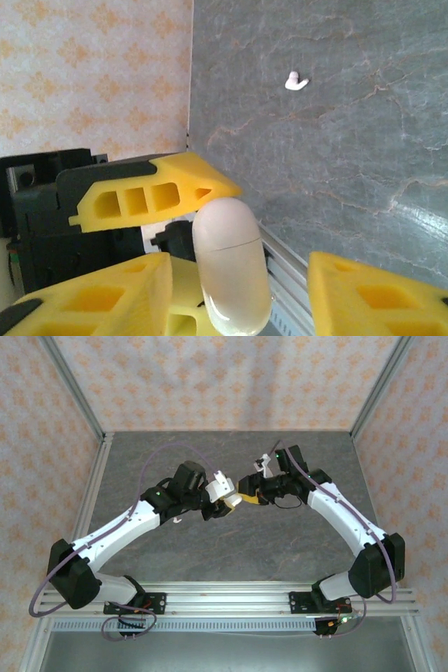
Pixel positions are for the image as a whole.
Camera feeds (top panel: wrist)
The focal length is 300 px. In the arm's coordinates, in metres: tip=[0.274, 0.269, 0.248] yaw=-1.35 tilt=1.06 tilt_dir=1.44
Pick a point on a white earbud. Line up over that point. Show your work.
White earbud: at (296, 82)
Going straight down, the gripper lands at: (239, 265)
Offset right in the image: about -0.220 m (measured in the arm's xy plane; from this camera angle, the point appears right of the landing spot)
Offset up in the image: about 0.078 m
Image right, in the arm's axes = (cos(yaw), sin(yaw)) = (cos(-1.35), sin(-1.35)) = (0.219, -0.976)
Image up, in the arm's axes = (-sin(yaw), cos(yaw)) = (0.976, 0.219)
Move = offset right * image right + offset up * image up = -0.220 * (0.219, -0.976) + 0.078 * (0.976, 0.219) = (0.028, 0.232) m
New position = tip + move = (0.274, 0.269) + (0.028, 0.232) = (0.302, 0.501) m
Length of the move = sqrt(0.028^2 + 0.232^2) = 0.234 m
Lined up before the move (within 0.02 m)? 0.234 >= 0.02, so no
